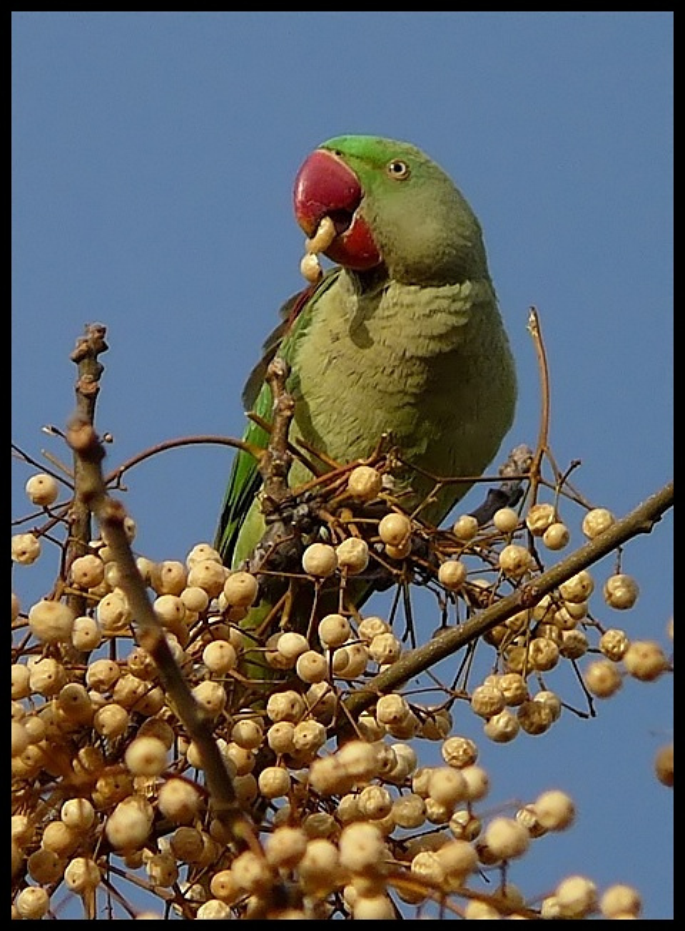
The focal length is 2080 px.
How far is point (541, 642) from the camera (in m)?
1.093
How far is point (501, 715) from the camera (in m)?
1.059
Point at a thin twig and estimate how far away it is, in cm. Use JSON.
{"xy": [153, 630], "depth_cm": 84.9}
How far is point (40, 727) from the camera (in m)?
0.994
